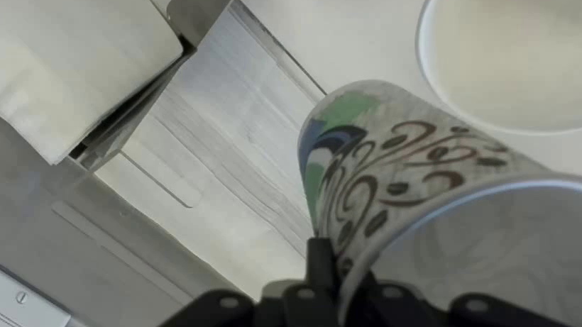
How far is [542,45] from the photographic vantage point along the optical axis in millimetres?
261

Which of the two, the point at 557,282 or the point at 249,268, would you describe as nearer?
the point at 557,282

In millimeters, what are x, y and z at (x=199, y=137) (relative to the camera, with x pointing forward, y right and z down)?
(321, -57, -16)

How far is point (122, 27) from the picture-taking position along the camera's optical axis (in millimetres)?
292

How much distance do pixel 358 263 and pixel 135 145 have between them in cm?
17.9

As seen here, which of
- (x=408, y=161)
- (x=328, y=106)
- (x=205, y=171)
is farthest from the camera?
(x=205, y=171)

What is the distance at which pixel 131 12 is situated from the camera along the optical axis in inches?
11.19

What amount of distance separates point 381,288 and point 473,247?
0.07m

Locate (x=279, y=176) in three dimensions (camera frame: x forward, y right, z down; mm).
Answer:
(359, -9, 9)

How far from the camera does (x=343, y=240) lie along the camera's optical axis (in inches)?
6.08

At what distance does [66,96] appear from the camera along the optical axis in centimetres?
32.6

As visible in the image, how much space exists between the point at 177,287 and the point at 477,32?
27.9 cm

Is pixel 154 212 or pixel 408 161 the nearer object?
pixel 408 161

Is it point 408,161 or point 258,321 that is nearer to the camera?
point 258,321

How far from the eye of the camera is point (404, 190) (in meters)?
0.15

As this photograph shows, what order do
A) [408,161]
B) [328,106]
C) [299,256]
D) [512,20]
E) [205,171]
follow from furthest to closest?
[299,256], [205,171], [512,20], [328,106], [408,161]

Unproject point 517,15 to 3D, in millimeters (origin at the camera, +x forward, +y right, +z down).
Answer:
(274, 110, -71)

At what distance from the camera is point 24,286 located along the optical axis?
325mm

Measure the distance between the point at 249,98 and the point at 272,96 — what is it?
0.02 meters

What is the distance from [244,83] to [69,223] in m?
0.16

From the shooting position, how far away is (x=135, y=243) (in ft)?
1.28

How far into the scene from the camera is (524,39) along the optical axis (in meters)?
0.27
